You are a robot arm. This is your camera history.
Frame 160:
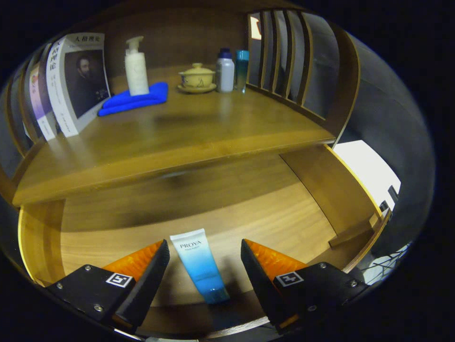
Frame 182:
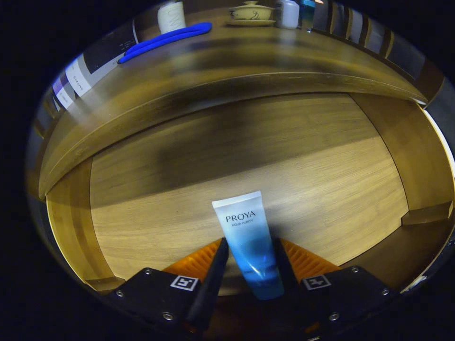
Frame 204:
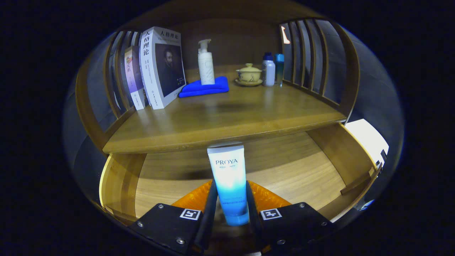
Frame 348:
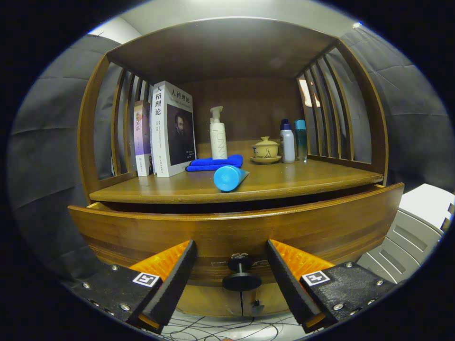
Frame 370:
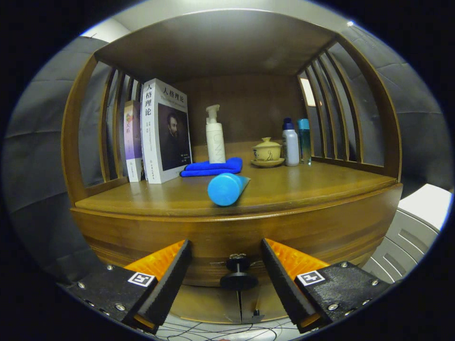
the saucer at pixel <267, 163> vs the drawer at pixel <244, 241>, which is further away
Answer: saucer
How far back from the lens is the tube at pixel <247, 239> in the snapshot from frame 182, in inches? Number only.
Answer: 4.7
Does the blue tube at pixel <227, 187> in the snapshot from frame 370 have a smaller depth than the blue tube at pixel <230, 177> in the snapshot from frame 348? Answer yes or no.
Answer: yes
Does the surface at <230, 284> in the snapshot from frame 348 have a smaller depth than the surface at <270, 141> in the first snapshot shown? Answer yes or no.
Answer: yes
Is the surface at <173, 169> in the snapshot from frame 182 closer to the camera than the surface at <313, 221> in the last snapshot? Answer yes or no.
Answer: no
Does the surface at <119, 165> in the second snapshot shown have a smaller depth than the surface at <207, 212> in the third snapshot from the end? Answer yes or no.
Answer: no
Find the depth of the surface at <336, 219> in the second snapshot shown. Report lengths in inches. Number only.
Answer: 5.0
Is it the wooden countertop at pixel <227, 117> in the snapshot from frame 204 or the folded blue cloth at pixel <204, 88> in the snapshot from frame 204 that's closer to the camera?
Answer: wooden countertop
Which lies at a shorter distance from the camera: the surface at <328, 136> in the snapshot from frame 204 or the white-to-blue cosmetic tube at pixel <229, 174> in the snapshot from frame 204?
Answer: white-to-blue cosmetic tube at pixel <229, 174> in the snapshot from frame 204
